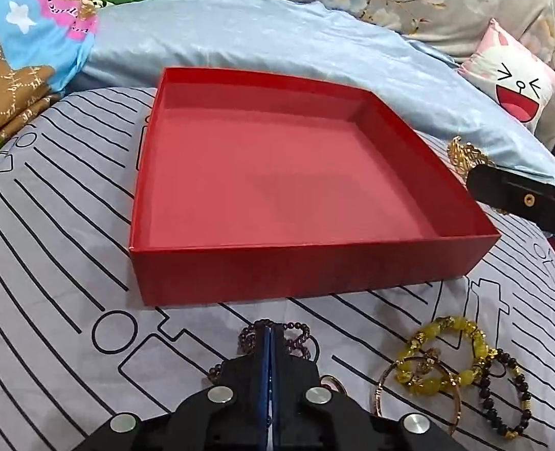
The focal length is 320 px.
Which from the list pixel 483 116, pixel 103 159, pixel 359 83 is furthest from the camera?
pixel 483 116

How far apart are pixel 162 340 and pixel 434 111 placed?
0.522m

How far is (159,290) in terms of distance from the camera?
14.3 centimetres

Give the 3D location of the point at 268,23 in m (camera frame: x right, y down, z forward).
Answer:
(-0.018, -0.466, 0.616)

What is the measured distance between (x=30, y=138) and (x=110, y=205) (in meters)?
0.153

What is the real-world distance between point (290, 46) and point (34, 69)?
0.398 m

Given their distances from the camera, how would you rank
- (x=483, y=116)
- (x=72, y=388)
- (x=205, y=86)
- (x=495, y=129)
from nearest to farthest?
(x=72, y=388) < (x=205, y=86) < (x=495, y=129) < (x=483, y=116)

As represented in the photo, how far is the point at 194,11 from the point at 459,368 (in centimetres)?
80.5

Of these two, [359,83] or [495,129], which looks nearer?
[359,83]

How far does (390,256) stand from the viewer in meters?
0.168

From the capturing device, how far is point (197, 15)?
22.40 inches

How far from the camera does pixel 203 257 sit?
0.433 ft

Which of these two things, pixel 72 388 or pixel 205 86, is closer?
pixel 72 388

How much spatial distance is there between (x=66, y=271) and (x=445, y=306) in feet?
0.835

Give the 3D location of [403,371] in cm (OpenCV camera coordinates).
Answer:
(7.4, 8.3, 15.7)

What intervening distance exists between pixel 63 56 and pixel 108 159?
0.773 ft

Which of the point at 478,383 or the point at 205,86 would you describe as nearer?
the point at 478,383

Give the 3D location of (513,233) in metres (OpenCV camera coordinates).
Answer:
(0.283, 0.004, 0.299)

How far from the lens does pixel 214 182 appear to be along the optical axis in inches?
9.28

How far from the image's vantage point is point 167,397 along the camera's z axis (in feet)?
0.411

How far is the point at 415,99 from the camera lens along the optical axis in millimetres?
456

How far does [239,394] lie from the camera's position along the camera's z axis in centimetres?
8.0

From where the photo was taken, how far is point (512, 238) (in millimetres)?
292
